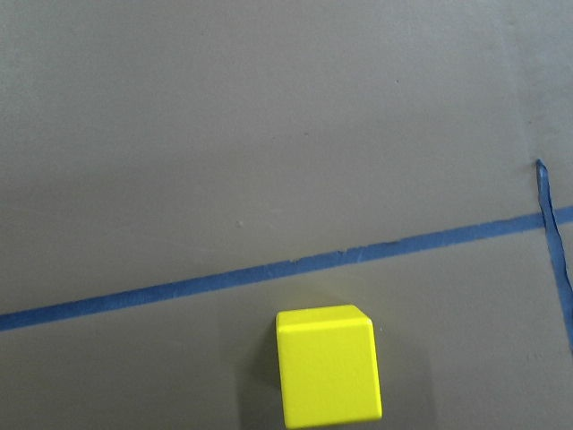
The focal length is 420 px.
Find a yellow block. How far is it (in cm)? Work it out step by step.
Position in the image: (329, 365)
Opposite edges: (279, 371), (376, 361)
Apparent span = sqrt((376 - 279)**2 + (371 - 361)**2) = 98 px
Physical span ~ 4.8 cm
Distance = focal length * physical span / apparent span = 420 * 4.8 / 98 = 20.6 cm
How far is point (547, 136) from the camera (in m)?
0.267
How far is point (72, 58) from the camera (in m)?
0.263
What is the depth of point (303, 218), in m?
0.258
